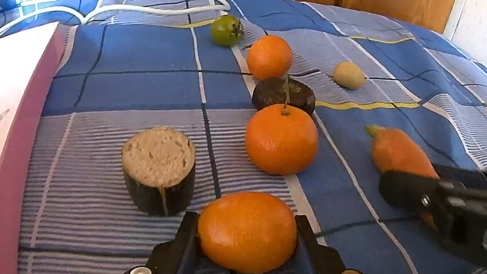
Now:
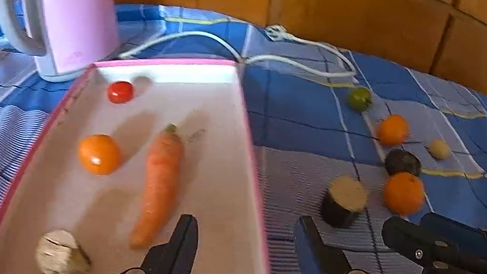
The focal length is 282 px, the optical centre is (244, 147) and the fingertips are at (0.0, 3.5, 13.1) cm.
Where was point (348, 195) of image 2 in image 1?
[154, 159]
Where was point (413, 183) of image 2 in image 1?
[288, 118]
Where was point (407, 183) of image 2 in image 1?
[279, 118]
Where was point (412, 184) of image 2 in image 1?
[287, 119]
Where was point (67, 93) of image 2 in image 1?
out of view
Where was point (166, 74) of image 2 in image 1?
out of view
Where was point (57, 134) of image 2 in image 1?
out of view
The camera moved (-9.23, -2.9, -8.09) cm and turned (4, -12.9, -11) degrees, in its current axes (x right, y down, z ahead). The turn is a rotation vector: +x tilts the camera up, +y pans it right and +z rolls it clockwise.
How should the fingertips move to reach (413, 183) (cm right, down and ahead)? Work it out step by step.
Match in image 1: (288, 118)
Lens distortion: too large to triangulate
Estimated depth ≈ 21.5 cm
Right of the camera ≈ 14.9 cm
Down from the camera ≈ 3.2 cm
From the fingertips = (right, down, depth) − fingertips = (14.9, 3.2, 21.5) − (0.0, 3.5, 13.1) = (14.9, -0.3, 8.4) cm
If I closed now, would that point be between the fingertips? no
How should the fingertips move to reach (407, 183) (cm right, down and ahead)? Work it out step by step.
Match in image 1: (279, 118)
Lens distortion: too large to triangulate
Estimated depth ≈ 21.6 cm
Right of the camera ≈ 14.4 cm
Down from the camera ≈ 3.1 cm
From the fingertips = (right, down, depth) − fingertips = (14.4, 3.1, 21.6) − (0.0, 3.5, 13.1) = (14.4, -0.4, 8.5) cm
If I closed now, would that point be between the fingertips? no
